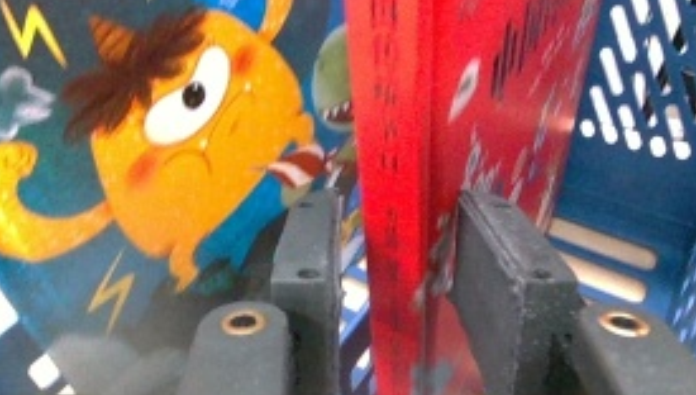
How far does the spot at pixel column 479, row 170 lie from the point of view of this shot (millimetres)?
117
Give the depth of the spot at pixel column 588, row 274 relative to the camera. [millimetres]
268
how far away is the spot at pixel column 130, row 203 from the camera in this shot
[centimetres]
16.4
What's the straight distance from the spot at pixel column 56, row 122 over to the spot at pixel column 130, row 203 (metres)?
0.034
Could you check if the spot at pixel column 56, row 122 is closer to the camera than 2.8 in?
No
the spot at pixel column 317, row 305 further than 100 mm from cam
No
